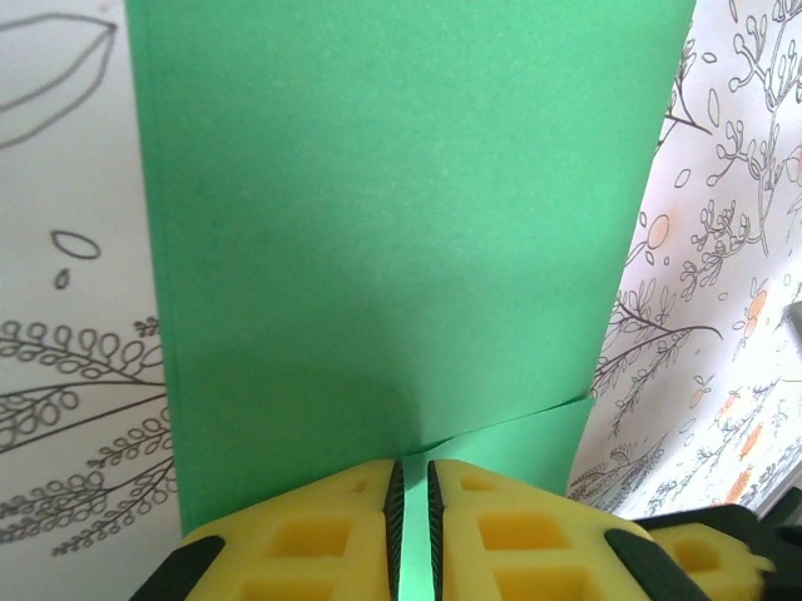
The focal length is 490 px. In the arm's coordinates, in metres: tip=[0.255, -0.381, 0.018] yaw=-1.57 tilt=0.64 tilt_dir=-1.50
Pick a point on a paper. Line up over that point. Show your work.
Paper: at (530, 450)
Where the gripper would land: (407, 473)
Offset right in the picture ≈ 0.037 m
Offset up in the picture ≈ -0.013 m (measured in the arm's xy plane; from this camera angle, the point appears above the landing spot)
Picture right, in the arm's axes = (cos(yaw), sin(yaw)) = (cos(-1.57), sin(-1.57)) = (0.001, -1.000)
Picture up, in the arm's axes = (-sin(yaw), cos(yaw)) = (1.000, 0.001)
Move = offset right × picture right + offset up × picture up = 0.037 × (0.001, -1.000) + (-0.013) × (1.000, 0.001) = (-0.013, -0.037) m
Goal = tip + move = (0.255, -0.381) + (-0.013, -0.037) = (0.242, -0.418) m
Length of the move = √((-0.013)² + (-0.037)²) = 0.039 m
Lined up before the move (within 0.02 m)? 0.039 ≥ 0.02, so no
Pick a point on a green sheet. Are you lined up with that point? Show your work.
Green sheet: at (396, 187)
Where the gripper would land: (407, 473)
Offset right in the picture ≈ -0.002 m
Offset up in the picture ≈ 0.056 m
Picture right, in the arm's axes = (cos(yaw), sin(yaw)) = (cos(-1.57), sin(-1.57)) = (0.001, -1.000)
Picture up, in the arm's axes = (-sin(yaw), cos(yaw)) = (1.000, 0.001)
Move = offset right × picture right + offset up × picture up = -0.002 × (0.001, -1.000) + 0.056 × (1.000, 0.001) = (0.056, 0.002) m
Goal = tip + move = (0.255, -0.381) + (0.056, 0.002) = (0.311, -0.379) m
Length of the move = √(0.056² + 0.002²) = 0.056 m
Lined up (within 0.02 m)? 0.056 ≥ 0.02, so no
